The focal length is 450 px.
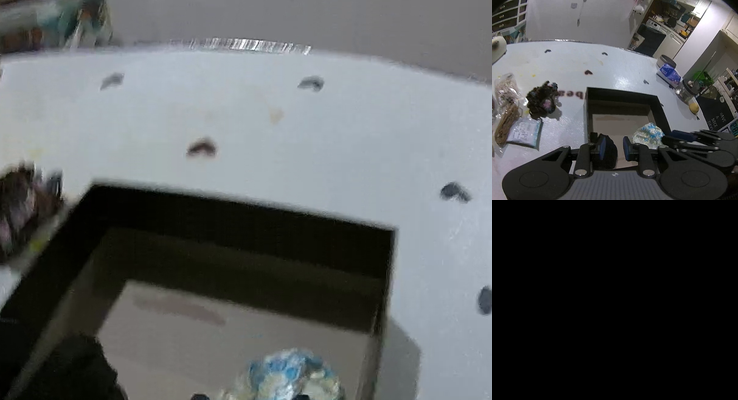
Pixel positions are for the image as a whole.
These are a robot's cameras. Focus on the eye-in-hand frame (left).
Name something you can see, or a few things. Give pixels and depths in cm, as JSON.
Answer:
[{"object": "black open box", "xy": [231, 217], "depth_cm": 27.7}]

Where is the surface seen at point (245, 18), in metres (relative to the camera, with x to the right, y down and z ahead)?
(-0.003, -0.513, 1.200)

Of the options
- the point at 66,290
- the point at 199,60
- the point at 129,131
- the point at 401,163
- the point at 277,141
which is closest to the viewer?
the point at 66,290

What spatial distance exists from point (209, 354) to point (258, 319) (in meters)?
0.039

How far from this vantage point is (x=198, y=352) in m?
0.266

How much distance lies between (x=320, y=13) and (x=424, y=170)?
0.876 metres

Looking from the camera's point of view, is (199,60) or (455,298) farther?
(199,60)

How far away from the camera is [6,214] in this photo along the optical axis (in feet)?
1.089

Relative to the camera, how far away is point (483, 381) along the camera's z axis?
235 mm

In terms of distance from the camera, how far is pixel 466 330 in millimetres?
265

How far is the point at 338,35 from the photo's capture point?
45.35 inches

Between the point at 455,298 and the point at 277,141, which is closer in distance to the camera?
the point at 455,298

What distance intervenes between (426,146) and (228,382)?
30.1 centimetres

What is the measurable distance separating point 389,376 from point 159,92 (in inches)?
16.50

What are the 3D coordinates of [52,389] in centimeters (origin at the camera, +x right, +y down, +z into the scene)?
(-10.4, 9.5, 20.8)

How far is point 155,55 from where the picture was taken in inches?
24.64

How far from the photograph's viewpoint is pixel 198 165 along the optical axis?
16.34 inches

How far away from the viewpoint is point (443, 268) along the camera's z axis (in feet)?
1.001
